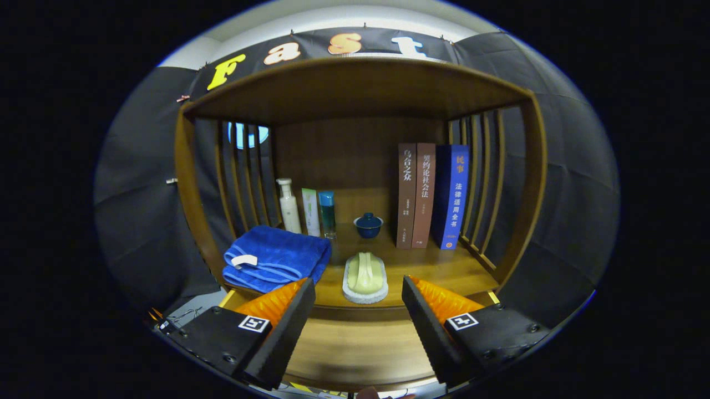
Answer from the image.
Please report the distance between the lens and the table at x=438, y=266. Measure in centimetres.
About 32.5 cm.

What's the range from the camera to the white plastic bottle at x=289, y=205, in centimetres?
About 43.6 cm.

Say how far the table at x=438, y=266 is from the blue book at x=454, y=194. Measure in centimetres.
About 17.1 cm.

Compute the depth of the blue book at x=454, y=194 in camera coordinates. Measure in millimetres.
About 334 mm.

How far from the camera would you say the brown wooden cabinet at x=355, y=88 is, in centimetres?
About 22.9 cm.

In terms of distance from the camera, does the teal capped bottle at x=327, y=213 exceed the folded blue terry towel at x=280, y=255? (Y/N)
Y.

